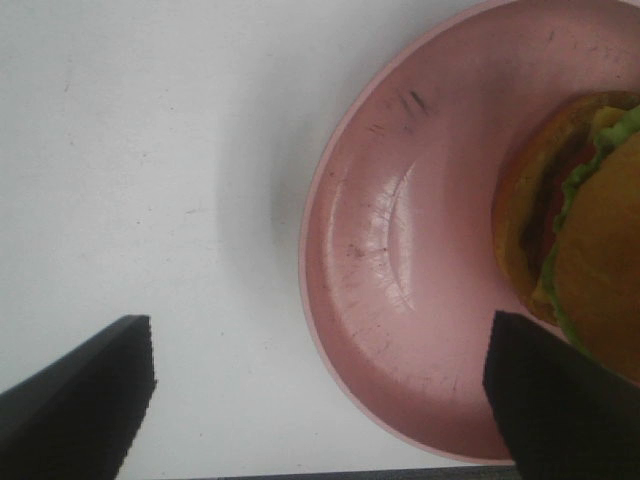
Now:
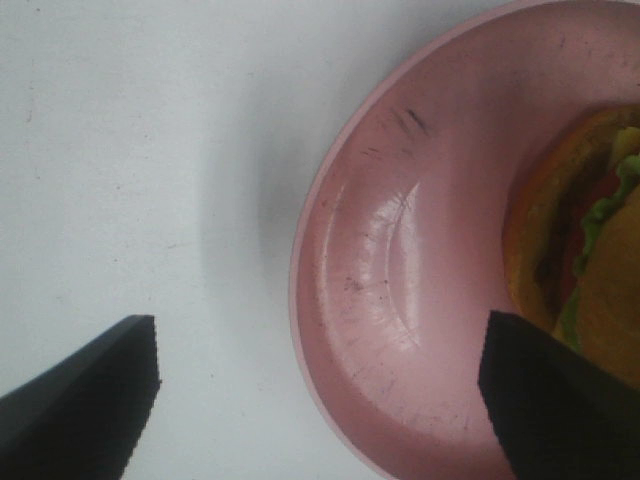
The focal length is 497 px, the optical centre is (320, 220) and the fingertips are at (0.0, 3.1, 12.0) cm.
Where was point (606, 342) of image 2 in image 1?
[579, 287]
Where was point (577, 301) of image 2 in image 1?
[555, 255]
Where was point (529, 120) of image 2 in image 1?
[517, 104]
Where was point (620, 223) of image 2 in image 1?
[595, 183]
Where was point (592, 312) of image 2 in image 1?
[568, 262]
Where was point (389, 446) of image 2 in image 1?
[386, 402]
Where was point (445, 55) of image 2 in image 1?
[445, 42]
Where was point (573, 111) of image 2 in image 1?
[559, 98]
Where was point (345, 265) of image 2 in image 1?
[348, 232]
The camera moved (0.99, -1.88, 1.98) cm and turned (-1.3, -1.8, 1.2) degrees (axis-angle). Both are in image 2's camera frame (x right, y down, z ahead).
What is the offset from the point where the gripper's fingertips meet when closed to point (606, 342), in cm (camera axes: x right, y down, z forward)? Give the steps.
Same point in image 1: (579, 287)
Lens distortion: small
With the camera's turn undone = (579, 287) rotated by (1.3, 1.8, -1.2) degrees = (600, 271)
Parallax in y = 271 - 342 = -71 px
Pixels from centre = 271 - 220 = 51 px
Depth = (focal length * move down - pixels from centre * move ahead) / parallax = (497 * (-1.88) - 51 * 1.98) / (-71) = (-934.36 - 100.98) / (-71) = -1035.34 / (-71) = 14.6 cm
Right of the camera = (x - centre x) * depth / focal length = (606 - 320) * 14.6 / 497 = 8.4 cm
Down from the camera = (y - centre y) * depth / focal length = (342 - 220) * 14.6 / 497 = 3.6 cm
Offset = (right, down, depth) - fingertips = (8.4, 3.6, 14.6) - (0.0, 3.1, 12.0) = (8.4, 0.5, 2.6) cm
Is that point where the fingertips would close? no
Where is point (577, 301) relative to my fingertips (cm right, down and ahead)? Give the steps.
Same point in image 1: (555, 255)
Lens distortion: small
With the camera's turn undone = (555, 255) rotated by (1.3, 1.8, -1.2) degrees = (575, 239)
Parallax in y = 239 - 301 = -62 px
Pixels from centre = 239 - 220 = 19 px
Depth = (focal length * move down - pixels from centre * move ahead) / parallax = (497 * (-1.88) - 19 * 1.98) / (-62) = (-934.36 - 37.62) / (-62) = -971.98 / (-62) = 15.7 cm
Right of the camera = (x - centre x) * depth / focal length = (577 - 320) * 15.7 / 497 = 8.1 cm
Down from the camera = (y - centre y) * depth / focal length = (301 - 220) * 15.7 / 497 = 2.6 cm
Offset = (right, down, depth) - fingertips = (8.1, 2.6, 15.7) - (0.0, 3.1, 12.0) = (8.1, -0.5, 3.7) cm
Is that point where the fingertips would close? no
